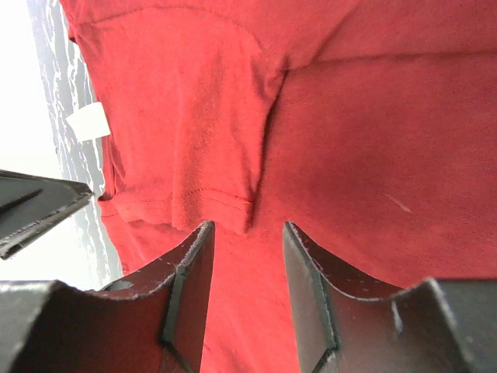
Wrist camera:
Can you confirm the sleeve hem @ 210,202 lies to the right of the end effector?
nope

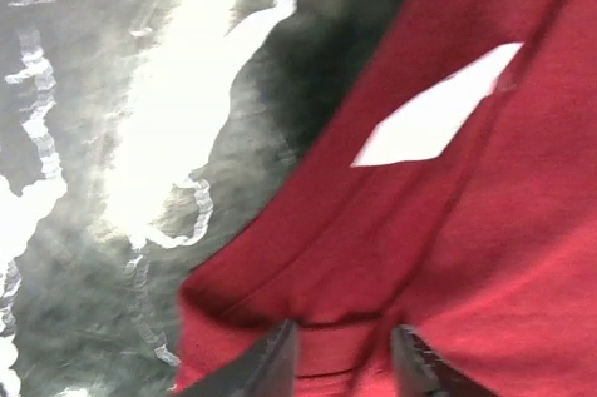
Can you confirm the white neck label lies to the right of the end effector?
yep

